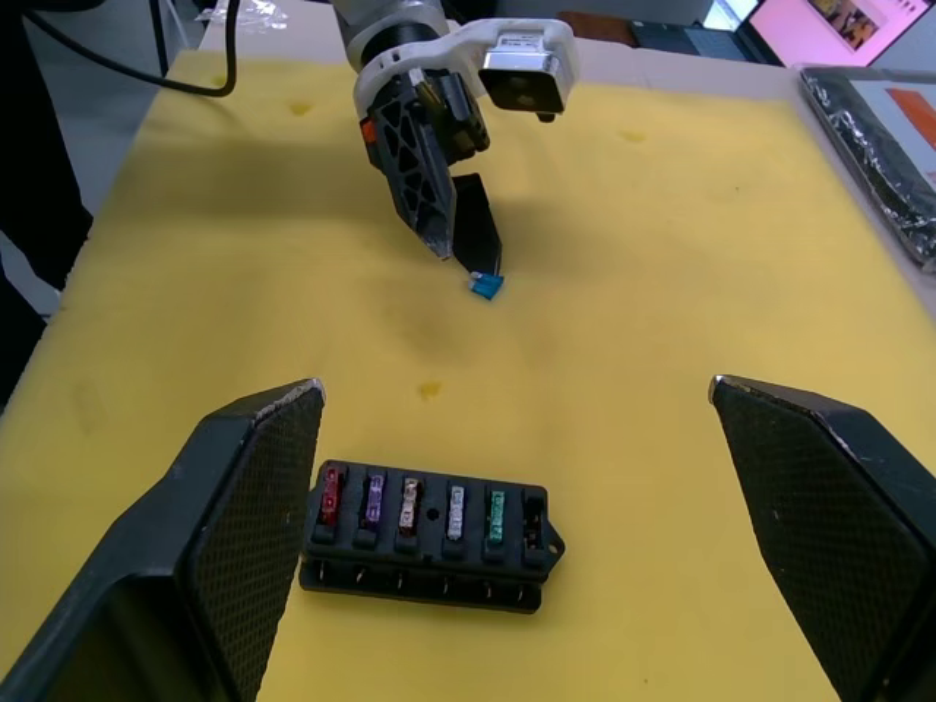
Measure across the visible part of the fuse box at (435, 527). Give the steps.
Physical size: about 4.6 cm
Endpoints: (427, 602), (442, 474)
Apparent size = sqrt((442 - 427)^2 + (602 - 474)^2) = 129 px
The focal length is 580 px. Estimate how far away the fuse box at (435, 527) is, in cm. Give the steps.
Distance = focal length * physical size / apparent size = 580 * 4.6 / 129 = 20.7 cm
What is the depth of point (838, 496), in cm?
7.0
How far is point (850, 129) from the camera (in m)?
0.51
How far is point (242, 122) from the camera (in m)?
0.38
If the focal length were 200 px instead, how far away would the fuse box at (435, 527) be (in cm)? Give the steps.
Distance = focal length * physical size / apparent size = 200 * 4.6 / 129 = 7.1 cm
